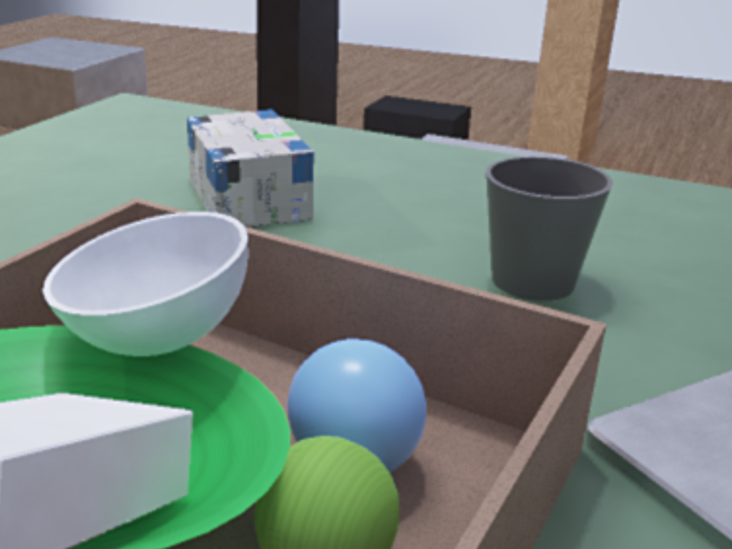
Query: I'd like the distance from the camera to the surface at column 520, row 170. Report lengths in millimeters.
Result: 610 millimetres
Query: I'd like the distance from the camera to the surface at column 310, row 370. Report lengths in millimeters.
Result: 388 millimetres
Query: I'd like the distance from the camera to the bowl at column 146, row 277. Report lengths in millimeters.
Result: 446 millimetres
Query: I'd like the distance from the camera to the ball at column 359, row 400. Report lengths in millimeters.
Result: 372 millimetres
